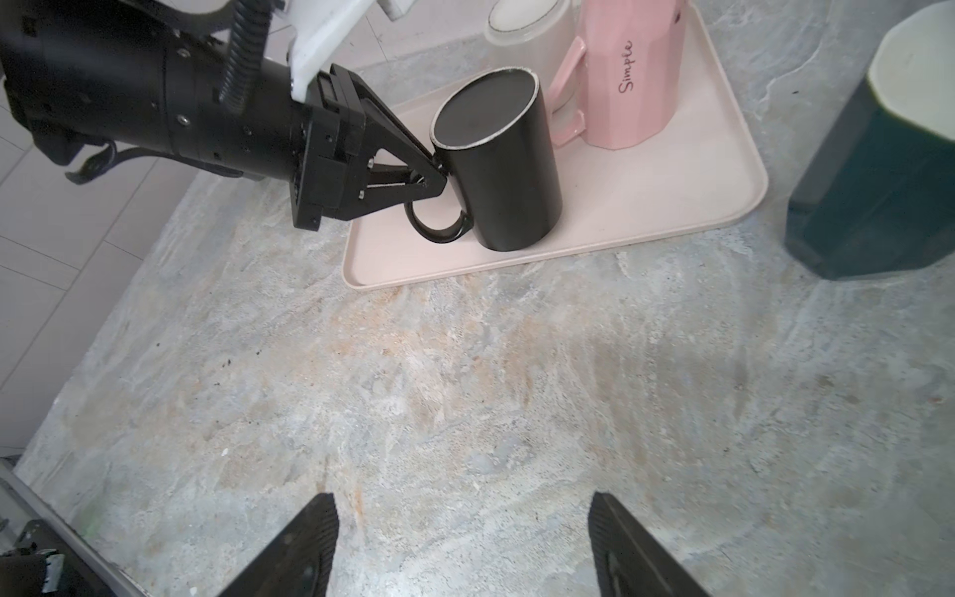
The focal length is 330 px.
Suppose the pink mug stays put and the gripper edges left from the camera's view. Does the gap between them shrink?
No
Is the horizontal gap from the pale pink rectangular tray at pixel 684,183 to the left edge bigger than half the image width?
Yes
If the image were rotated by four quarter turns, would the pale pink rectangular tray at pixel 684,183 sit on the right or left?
Right
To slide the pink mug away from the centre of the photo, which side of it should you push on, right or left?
Left
